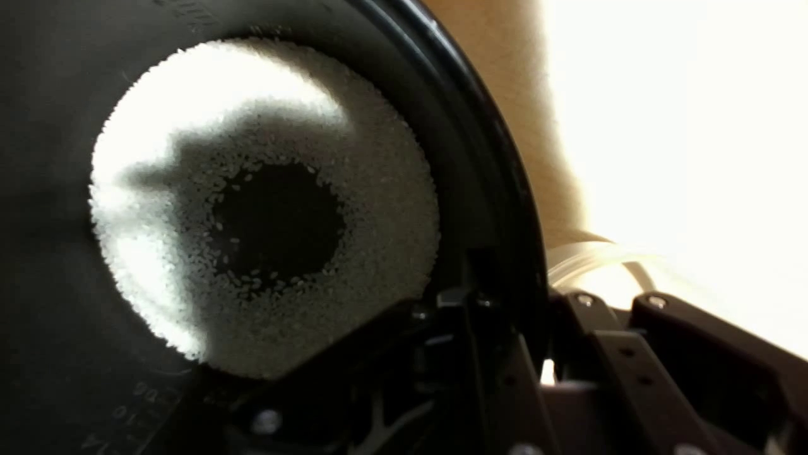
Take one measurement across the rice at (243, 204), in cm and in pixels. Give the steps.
Physical span ≈ 16.0 cm
Opposite edges: (114, 278), (399, 117)
Span in pixels = sqrt((399 - 114)^2 + (278 - 117)^2) = 327 px
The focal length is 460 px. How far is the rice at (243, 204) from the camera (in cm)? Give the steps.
Depth = focal length * physical span / span in pixels = 460 * 16.0 / 327 = 22.5 cm
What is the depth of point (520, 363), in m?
0.094
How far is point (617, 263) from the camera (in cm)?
28.7
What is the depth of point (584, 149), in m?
0.275
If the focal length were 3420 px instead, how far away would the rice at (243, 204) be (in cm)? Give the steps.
Depth = focal length * physical span / span in pixels = 3420 * 16.0 / 327 = 167.3 cm
